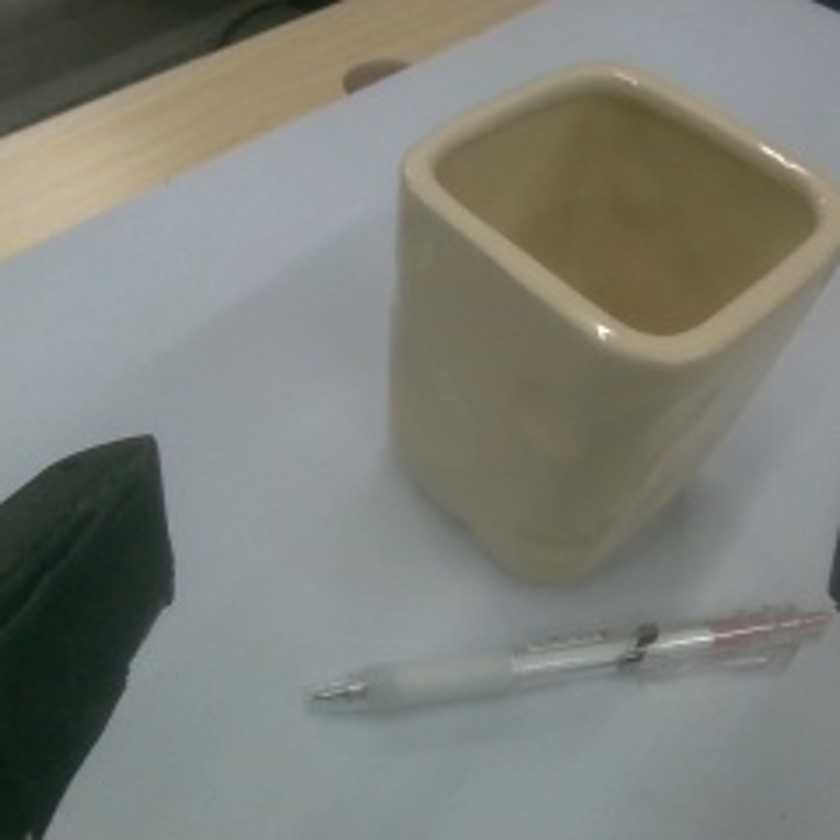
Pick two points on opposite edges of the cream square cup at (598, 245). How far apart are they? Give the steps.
Physical span: about 12.4 cm
Edges: (431, 497), (695, 101)
Span in the image = sqrt((695 - 431)^2 + (497 - 101)^2) = 476 px
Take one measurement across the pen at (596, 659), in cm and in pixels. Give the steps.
Physical span: about 14.8 cm
Edges: (309, 698), (819, 630)
Span in the image = sqrt((819 - 309)^2 + (698 - 630)^2) = 515 px
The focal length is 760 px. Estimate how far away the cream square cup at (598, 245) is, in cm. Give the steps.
Depth = focal length * physical span / span in the image = 760 * 12.4 / 476 = 19.8 cm
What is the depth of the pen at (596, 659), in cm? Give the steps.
Depth = focal length * physical span / span in the image = 760 * 14.8 / 515 = 21.8 cm
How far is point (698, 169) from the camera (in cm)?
18.8
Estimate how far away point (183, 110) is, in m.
0.384
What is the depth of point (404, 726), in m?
0.198
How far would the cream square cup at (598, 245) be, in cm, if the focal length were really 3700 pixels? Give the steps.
Depth = focal length * physical span / span in the image = 3700 * 12.4 / 476 = 96.4 cm
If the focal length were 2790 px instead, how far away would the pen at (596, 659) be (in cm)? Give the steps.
Depth = focal length * physical span / span in the image = 2790 * 14.8 / 515 = 80.2 cm
